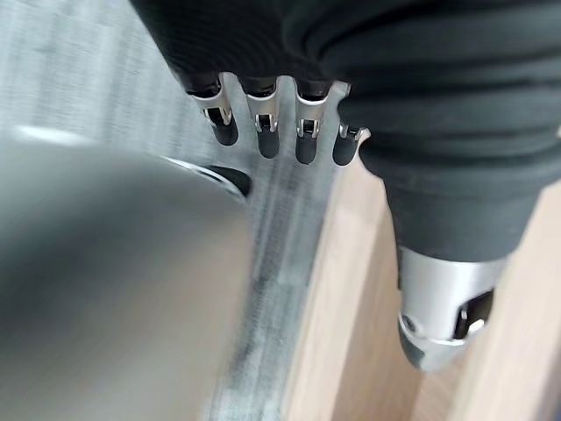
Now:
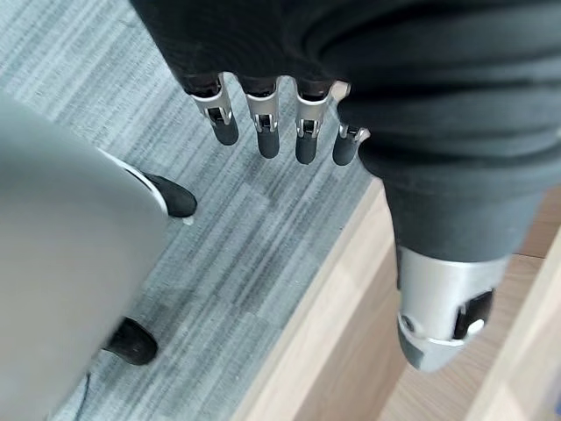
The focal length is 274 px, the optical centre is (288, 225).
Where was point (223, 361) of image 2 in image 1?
[262, 331]
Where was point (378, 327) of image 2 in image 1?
hidden
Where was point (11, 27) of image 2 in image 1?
out of view
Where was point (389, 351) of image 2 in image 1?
hidden
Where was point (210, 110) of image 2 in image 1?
on the gripper
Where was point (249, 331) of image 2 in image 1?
[276, 297]
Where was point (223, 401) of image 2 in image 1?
[275, 363]
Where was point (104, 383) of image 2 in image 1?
hidden
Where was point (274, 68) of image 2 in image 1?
on the gripper
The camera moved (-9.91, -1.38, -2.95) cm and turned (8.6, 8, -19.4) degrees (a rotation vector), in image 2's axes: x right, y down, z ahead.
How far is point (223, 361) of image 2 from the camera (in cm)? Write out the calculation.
Same point in image 1: (262, 331)
Lens distortion: small
Corrected for the turn = (262, 331) rotated by (-8.6, -8, 19.4) degrees = (175, 362)
Disparity in x = 175 - 223 = -48 px
Pixels from centre = 175 - 288 = -113 px
Depth = (focal length * move right - pixels from centre * move ahead) / disparity = (274 * (-9.91) - (-113) * (-2.95)) / (-48) = (-2715.34 - 333.35) / (-48) = -3048.69 / (-48) = 63.5 cm
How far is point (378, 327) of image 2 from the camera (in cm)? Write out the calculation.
Same point in image 1: hidden, so can't triangulate
Depth ~ 69.1 cm
